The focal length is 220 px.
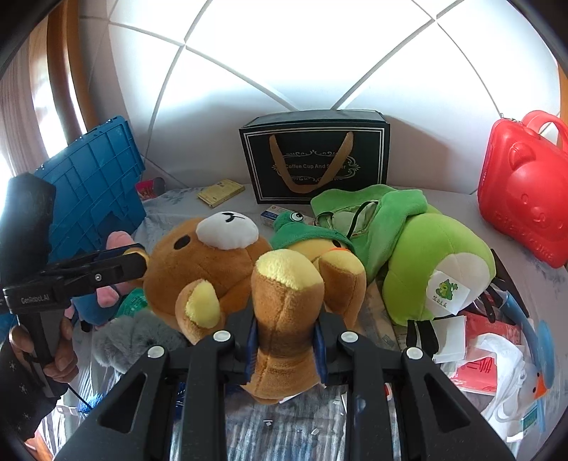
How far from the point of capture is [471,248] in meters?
0.139

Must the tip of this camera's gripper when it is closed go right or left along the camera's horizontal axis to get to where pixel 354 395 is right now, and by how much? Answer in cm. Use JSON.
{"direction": "right", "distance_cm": 2.0}

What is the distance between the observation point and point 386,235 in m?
0.207

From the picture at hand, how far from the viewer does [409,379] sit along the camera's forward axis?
0.052 m

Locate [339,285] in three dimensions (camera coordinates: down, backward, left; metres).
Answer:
(0.029, -0.136, -0.036)

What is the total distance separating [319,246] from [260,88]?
0.418m

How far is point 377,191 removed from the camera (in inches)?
13.41

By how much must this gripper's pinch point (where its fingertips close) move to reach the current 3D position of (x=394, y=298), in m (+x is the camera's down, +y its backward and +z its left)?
(0.019, -0.055, -0.105)

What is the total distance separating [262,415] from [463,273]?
245 mm

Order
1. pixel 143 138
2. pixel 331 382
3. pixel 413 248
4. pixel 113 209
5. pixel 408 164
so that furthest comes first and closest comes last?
pixel 143 138, pixel 408 164, pixel 113 209, pixel 413 248, pixel 331 382

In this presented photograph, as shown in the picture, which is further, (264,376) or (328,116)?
(328,116)

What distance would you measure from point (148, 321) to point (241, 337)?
0.682 feet

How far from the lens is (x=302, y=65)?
360 mm

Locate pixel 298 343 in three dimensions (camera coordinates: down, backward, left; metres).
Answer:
(0.046, -0.090, -0.007)

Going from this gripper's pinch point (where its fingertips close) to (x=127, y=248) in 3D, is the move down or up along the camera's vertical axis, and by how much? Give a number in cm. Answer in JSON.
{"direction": "up", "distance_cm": 2.8}

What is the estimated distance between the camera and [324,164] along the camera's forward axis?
382 millimetres

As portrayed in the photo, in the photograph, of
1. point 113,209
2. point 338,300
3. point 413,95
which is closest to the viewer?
point 338,300

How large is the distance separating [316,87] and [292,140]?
16.8cm

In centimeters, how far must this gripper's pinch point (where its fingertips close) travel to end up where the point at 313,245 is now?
10.6

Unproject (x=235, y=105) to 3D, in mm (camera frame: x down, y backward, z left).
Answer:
(-333, -457, 120)

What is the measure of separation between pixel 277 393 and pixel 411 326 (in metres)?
0.137

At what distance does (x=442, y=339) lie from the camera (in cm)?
14.7

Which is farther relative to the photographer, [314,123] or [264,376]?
[314,123]

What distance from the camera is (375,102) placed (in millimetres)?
380

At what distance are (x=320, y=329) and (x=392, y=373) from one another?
0.116 ft

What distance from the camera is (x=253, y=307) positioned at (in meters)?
0.094

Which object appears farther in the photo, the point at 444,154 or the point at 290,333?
the point at 444,154
